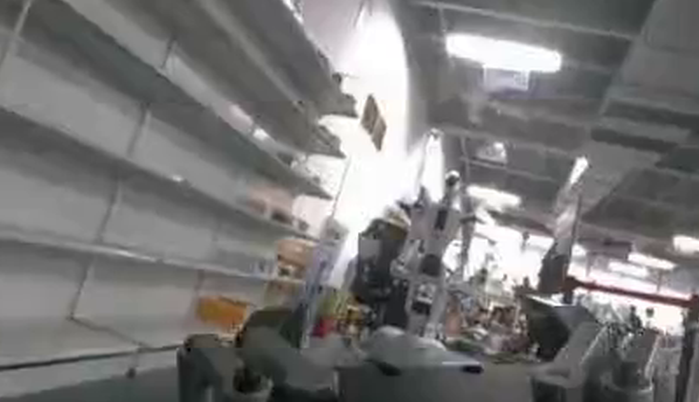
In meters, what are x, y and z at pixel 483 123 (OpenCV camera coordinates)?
(2.095, -1.215, 8.882)

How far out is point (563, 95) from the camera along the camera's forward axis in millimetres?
7463

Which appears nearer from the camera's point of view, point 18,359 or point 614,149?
point 18,359

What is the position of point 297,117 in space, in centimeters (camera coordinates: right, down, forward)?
(-29.8, -49.2, 344.2)

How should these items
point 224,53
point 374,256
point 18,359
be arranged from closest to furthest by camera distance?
1. point 18,359
2. point 224,53
3. point 374,256

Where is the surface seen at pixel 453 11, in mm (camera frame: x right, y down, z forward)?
(1205, -2189, 6533)

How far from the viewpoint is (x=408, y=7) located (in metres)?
6.422

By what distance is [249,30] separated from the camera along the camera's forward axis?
10.173 ft

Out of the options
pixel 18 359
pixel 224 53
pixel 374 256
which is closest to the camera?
pixel 18 359

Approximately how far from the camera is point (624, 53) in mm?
6098

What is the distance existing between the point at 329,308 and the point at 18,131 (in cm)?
418.1

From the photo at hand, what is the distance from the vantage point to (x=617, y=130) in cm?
756.7

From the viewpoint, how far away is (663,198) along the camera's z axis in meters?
8.944

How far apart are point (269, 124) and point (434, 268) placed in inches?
75.85

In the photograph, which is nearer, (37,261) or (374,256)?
(37,261)

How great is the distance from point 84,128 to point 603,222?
8758mm

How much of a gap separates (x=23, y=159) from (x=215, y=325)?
1742 mm

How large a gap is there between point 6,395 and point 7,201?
0.606m

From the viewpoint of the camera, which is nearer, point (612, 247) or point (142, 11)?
point (142, 11)

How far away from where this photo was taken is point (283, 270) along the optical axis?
4512 mm

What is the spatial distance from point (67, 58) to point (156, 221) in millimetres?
966

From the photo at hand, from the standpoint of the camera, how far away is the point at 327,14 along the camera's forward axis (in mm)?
4241

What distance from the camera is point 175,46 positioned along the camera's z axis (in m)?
2.537
